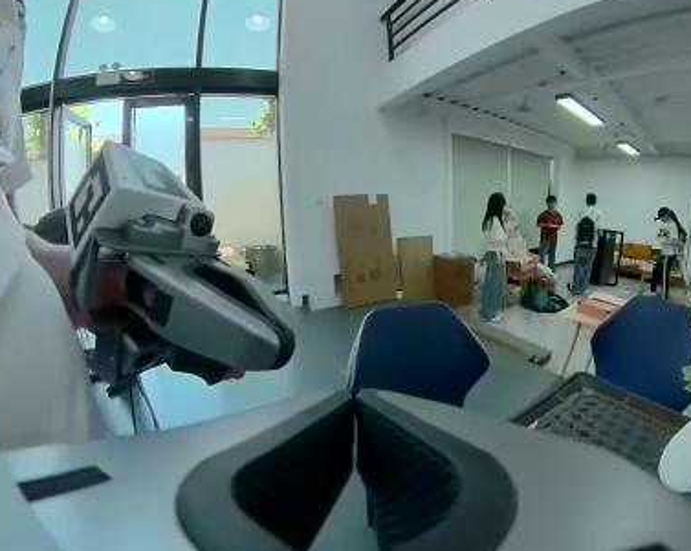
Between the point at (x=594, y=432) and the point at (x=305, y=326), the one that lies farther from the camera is the point at (x=305, y=326).
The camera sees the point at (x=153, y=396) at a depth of 171 cm.
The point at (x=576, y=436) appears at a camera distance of 45 cm.
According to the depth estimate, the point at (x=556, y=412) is 54 cm from the camera.
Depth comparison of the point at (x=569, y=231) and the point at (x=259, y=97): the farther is the point at (x=569, y=231).
